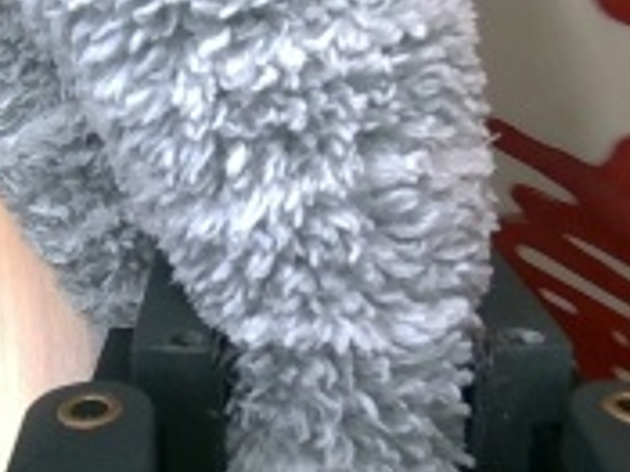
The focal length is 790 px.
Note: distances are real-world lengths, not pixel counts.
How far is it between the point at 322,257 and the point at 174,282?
0.065ft

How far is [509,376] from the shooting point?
0.077 meters

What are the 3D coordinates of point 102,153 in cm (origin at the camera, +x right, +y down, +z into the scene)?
(-2.6, -1.0, 9.5)

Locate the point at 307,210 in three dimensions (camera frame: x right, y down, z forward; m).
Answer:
(-0.001, -0.002, 0.076)

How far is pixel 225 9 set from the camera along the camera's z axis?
7.3 cm

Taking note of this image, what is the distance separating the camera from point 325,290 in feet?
0.251

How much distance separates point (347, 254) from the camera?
76 mm

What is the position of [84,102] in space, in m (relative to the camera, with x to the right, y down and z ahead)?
(-0.024, -0.014, 0.079)

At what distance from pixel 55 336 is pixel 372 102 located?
14.3 centimetres

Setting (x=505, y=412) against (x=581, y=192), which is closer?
(x=505, y=412)

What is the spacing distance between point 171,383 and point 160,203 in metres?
0.018

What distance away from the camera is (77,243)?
0.328 feet

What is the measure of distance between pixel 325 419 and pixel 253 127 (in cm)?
2.9

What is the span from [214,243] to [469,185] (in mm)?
26

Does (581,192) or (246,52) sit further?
(581,192)

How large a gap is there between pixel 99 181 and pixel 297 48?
0.117ft

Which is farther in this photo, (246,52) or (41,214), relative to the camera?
(41,214)

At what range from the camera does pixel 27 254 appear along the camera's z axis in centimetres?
20.5

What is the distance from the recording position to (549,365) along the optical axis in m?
0.077

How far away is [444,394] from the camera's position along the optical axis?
0.079 m

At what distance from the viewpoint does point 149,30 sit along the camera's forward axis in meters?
0.073
